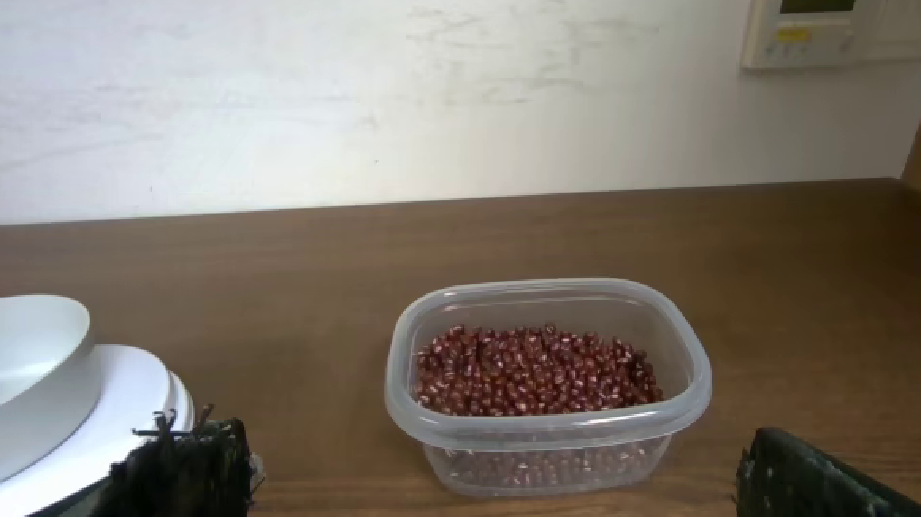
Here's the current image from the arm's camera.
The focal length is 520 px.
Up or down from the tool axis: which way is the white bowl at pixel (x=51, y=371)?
down
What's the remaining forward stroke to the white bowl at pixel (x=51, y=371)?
0.126 m
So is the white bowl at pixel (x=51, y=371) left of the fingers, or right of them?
left
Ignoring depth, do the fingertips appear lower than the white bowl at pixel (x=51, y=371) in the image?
yes
